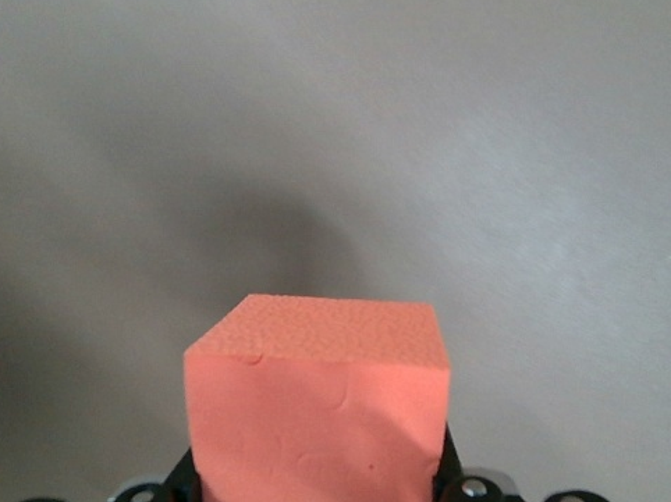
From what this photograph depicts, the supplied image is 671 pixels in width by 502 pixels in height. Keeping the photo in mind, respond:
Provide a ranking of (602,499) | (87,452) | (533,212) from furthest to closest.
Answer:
(87,452)
(533,212)
(602,499)

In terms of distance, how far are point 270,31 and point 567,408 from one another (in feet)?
0.84

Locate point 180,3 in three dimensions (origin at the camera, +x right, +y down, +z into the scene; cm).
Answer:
(-8.2, -13.2, 28.7)

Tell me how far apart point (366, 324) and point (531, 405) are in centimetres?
18.7

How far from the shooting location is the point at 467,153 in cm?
27.7

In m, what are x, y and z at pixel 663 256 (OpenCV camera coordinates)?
(0.171, 0.003, 0.270)

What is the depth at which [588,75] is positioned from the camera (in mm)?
265

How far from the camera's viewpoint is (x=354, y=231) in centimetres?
28.9

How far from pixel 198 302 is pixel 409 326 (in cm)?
18.9

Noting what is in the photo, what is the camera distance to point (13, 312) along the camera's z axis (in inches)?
12.58

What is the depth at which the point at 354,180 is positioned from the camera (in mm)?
286

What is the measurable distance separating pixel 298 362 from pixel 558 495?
61 mm

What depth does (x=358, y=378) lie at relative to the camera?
0.11 metres

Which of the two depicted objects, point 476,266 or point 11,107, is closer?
point 476,266

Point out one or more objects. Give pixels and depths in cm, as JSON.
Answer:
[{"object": "orange block", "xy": [319, 433], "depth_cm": 11.5}]

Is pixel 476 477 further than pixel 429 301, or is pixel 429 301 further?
pixel 429 301

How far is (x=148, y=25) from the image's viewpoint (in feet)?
0.95

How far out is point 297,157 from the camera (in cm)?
28.9
